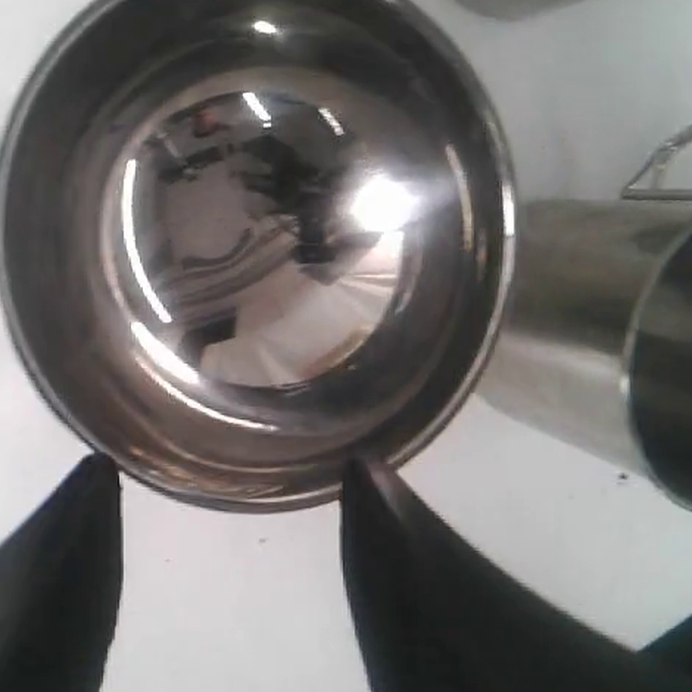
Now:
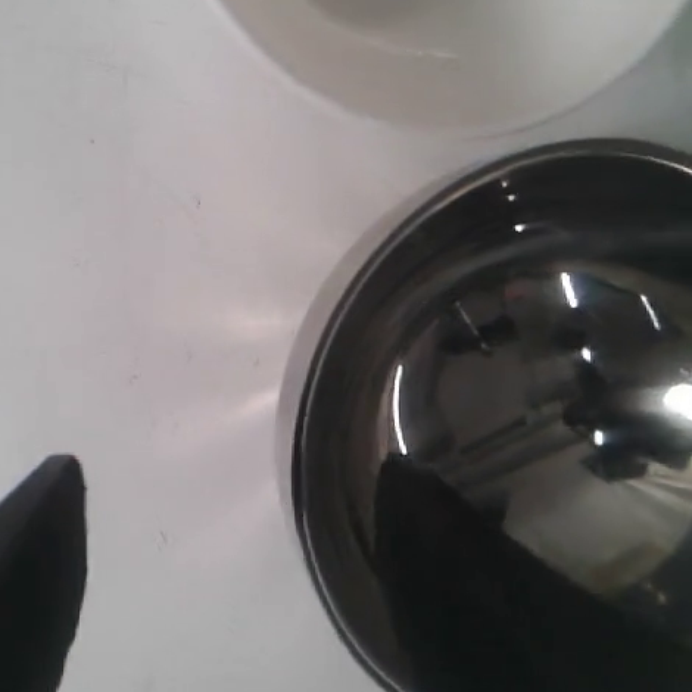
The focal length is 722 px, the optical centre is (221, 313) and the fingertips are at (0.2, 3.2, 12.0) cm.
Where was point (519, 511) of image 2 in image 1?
[252, 321]
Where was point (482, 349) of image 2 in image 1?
[186, 174]
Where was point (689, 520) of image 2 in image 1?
[385, 301]
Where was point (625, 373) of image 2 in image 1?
[319, 179]
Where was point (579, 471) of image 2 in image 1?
[301, 279]
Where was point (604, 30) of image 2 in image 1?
out of view
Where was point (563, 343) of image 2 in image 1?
[263, 158]
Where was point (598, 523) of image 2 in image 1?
[319, 321]
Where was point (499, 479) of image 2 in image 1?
[233, 294]
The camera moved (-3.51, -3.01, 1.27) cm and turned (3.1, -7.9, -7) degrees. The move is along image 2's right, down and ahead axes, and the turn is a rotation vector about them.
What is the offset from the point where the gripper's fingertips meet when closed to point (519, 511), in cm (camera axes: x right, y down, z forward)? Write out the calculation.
In image 1: (252, 321)
Lens distortion: small
With the camera's turn undone = (252, 321) rotated by (-3.1, 7.9, 7) degrees = (349, 370)
Shift in x = 349 - 519 = -170 px
Pixels from centre = 349 - 221 = 128 px
Depth = (focal length * move right - pixels from centre * move ahead) / shift = (722 * (-3.51) - 128 * 1.27) / (-170) = (-2534.22 - 162.56) / (-170) = -2696.78 / (-170) = 15.9 cm
Right of the camera = (x - centre x) * depth / focal length = (519 - 221) * 15.9 / 722 = 6.6 cm
Down from the camera = (y - centre y) * depth / focal length = (511 - 313) * 15.9 / 722 = 4.4 cm
From the fingertips = (right, down, depth) - fingertips = (6.6, 4.4, 15.9) - (0.2, 3.2, 12.0) = (6.4, 1.2, 3.9) cm
Between the fingers? no
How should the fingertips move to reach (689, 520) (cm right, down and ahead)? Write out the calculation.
In image 1: (385, 301)
Lens distortion: small
With the camera's turn undone = (385, 301) rotated by (-3.1, 7.9, 7) degrees = (492, 368)
Shift in x = 492 - 689 = -197 px
Pixels from centre = 492 - 221 = 271 px
Depth = (focal length * move right - pixels from centre * move ahead) / shift = (722 * (-3.51) - 271 * 1.27) / (-197) = (-2534.22 - 344.17) / (-197) = -2878.39 / (-197) = 14.6 cm
Right of the camera ~ 9.3 cm
Down from the camera ~ 4.1 cm
From the fingertips = (right, down, depth) - fingertips = (9.3, 4.1, 14.6) - (0.2, 3.2, 12.0) = (9.1, 0.9, 2.6) cm
Between the fingers? no
